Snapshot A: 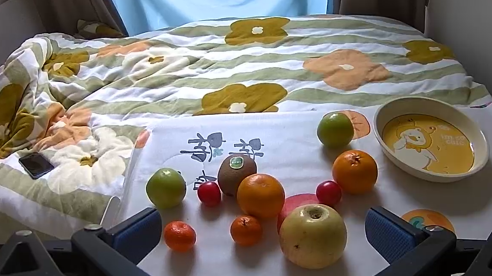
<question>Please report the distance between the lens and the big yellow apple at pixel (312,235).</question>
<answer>31 cm.</answer>
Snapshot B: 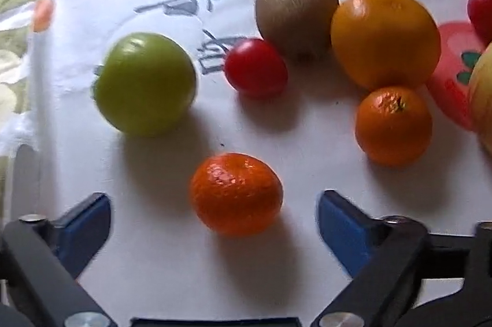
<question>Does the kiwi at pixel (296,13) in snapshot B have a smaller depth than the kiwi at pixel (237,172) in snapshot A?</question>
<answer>Yes.</answer>
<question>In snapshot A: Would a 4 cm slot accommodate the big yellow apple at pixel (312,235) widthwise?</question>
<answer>No.</answer>
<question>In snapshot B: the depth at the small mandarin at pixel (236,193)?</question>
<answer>17 cm.</answer>
